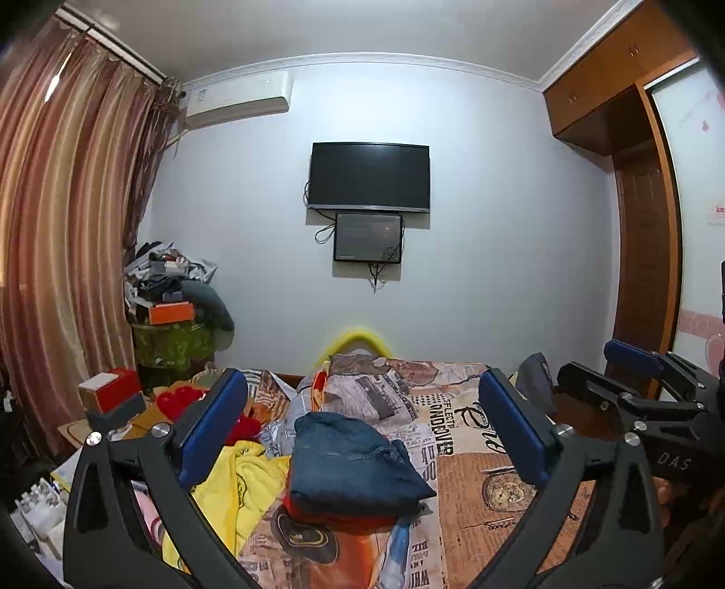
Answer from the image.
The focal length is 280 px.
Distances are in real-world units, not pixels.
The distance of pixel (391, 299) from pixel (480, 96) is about 1.632 m.
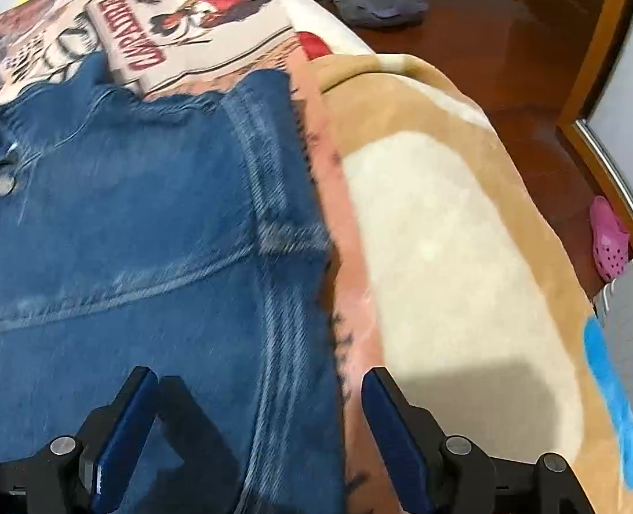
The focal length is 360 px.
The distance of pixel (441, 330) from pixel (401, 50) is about 1.205 m.
